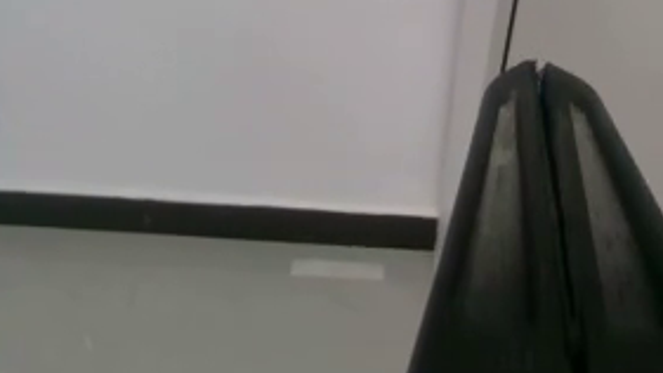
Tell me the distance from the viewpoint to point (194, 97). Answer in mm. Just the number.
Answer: 754
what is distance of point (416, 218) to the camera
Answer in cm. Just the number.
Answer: 85.2
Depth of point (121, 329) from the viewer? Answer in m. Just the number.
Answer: 0.856
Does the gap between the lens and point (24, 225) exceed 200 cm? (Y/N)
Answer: N
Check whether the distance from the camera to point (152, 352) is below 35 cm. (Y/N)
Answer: N
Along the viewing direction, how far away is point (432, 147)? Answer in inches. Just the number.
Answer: 30.3
